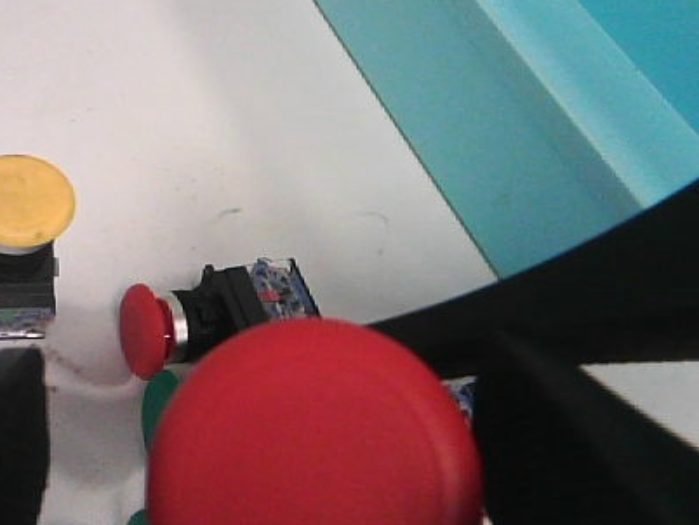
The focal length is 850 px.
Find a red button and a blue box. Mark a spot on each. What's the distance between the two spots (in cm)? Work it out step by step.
Red button: pixel (313, 484), depth ~ 9.8 cm
Blue box: pixel (553, 25), depth ~ 57.5 cm
Difference in the image plane ~ 23.1 cm
Depth difference = 57.5 - 9.8 = 47.7 cm
Total distance = sqrt(difference in the image plane**2 + depth difference**2) = sqrt(23.1**2 + 47.7**2) = 53.0 cm
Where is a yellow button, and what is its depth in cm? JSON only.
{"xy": [16, 197], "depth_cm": 28.0}
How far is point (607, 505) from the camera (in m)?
0.083
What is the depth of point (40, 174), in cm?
28.8
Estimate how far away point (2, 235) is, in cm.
27.3
